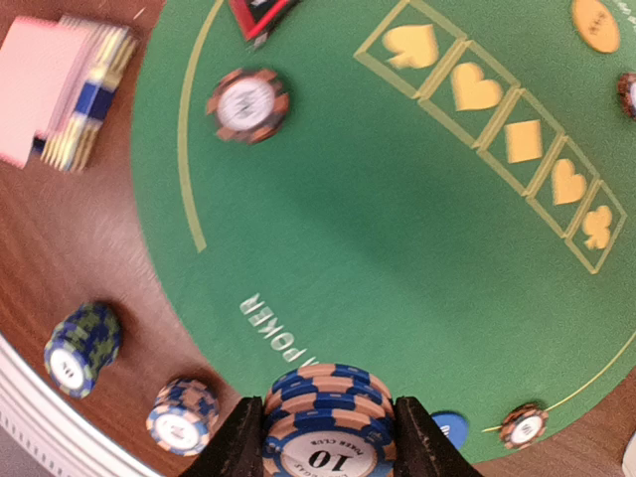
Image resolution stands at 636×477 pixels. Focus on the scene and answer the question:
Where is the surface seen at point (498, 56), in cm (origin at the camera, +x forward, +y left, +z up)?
(17.2, -11.0, 11.3)

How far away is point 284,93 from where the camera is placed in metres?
0.16

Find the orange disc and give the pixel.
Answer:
(596,24)

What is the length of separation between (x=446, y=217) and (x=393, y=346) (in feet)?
0.27

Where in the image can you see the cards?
[40,83]

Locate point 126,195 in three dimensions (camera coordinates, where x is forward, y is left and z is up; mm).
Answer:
(182, 120, 25)

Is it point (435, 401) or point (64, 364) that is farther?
point (435, 401)

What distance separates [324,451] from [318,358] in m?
0.12

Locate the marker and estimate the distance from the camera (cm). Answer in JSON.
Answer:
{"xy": [260, 13], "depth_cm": 15.7}

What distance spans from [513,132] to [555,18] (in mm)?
106

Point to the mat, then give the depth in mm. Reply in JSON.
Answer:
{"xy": [397, 249], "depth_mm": 187}

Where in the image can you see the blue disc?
(449, 430)

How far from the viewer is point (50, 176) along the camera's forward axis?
0.18 m

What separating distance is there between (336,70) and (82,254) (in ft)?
0.65

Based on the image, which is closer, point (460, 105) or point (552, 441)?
point (460, 105)

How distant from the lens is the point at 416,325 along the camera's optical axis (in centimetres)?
19.3

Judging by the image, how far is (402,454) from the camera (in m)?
0.06

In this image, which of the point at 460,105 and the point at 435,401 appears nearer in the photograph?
the point at 460,105

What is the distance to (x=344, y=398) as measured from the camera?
3.15 inches

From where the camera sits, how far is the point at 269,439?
79 millimetres

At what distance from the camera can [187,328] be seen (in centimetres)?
19.1

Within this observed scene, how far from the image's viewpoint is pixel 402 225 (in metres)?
0.18

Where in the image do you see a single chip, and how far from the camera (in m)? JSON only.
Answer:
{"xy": [249, 102], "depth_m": 0.161}
